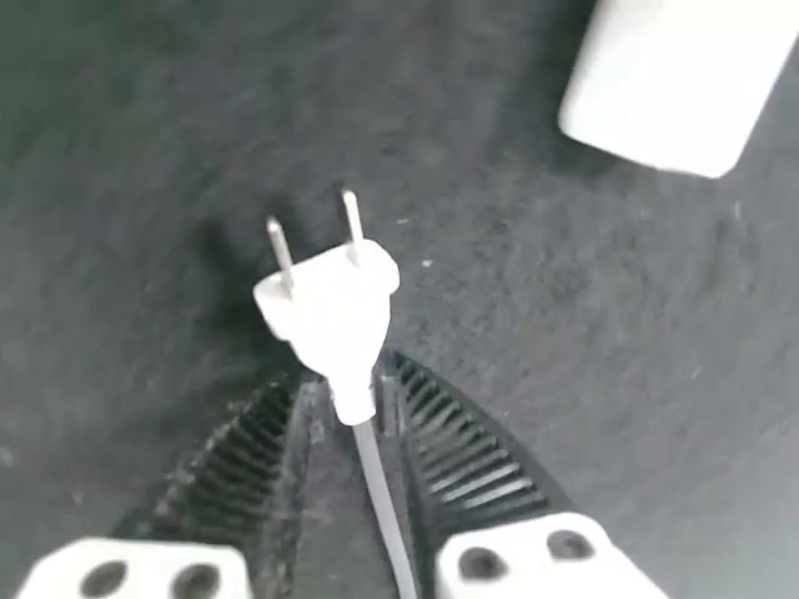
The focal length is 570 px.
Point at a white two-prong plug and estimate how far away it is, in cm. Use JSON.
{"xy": [332, 300], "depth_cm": 10.2}
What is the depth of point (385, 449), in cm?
13.4
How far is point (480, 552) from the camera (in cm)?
7.6
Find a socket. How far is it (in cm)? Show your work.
Position in the image: (669, 75)
Endpoints: (586, 35), (767, 99)
Size in pixels = √((767 − 586)² + (99 − 35)²) = 192 px
Physical size ≈ 3.7 cm
Depth = focal length × physical size ÷ size in pixels = 570 × 3.7 ÷ 192 = 11.0 cm
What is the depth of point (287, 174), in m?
0.10
